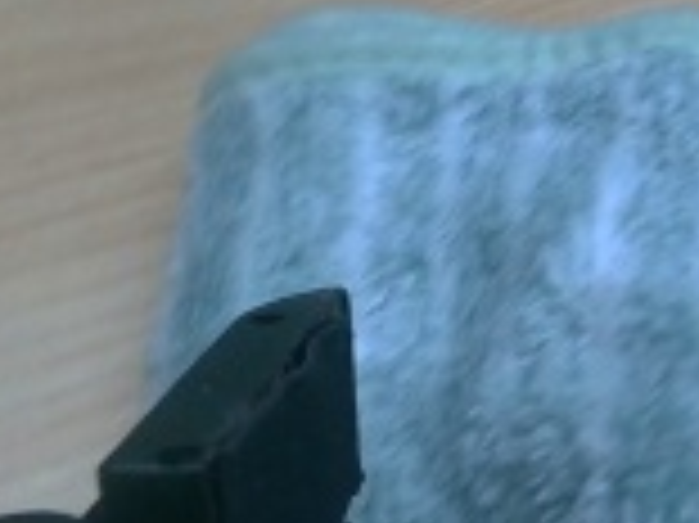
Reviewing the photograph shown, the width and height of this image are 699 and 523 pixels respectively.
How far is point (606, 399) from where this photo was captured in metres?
0.12

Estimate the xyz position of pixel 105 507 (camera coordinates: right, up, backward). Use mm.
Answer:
(-15, -16, -67)

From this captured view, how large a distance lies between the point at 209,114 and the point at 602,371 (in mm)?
70

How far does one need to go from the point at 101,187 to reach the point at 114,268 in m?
0.02

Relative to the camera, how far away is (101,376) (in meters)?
0.16

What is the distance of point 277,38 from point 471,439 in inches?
2.73

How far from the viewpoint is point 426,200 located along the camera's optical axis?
0.14 metres

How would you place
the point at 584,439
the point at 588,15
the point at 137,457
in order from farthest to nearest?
the point at 588,15 → the point at 584,439 → the point at 137,457

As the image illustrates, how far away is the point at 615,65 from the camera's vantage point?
0.14m

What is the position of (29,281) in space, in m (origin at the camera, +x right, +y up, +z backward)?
(-0.050, -0.004, -0.173)

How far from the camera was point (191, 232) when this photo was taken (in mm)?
150

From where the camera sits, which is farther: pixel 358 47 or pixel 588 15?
pixel 588 15

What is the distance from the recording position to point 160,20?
21.2cm

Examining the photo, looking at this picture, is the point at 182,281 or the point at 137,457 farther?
the point at 182,281

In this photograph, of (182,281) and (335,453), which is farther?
(182,281)

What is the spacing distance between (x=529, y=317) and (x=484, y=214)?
0.68 inches

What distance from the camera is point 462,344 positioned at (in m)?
0.13

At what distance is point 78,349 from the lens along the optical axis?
16.4cm

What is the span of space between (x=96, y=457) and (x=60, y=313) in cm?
2.8

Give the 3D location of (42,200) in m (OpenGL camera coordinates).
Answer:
(-0.051, 0.010, -0.184)

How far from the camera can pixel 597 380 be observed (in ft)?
0.40

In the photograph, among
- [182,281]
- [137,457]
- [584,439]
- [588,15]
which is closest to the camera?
[137,457]
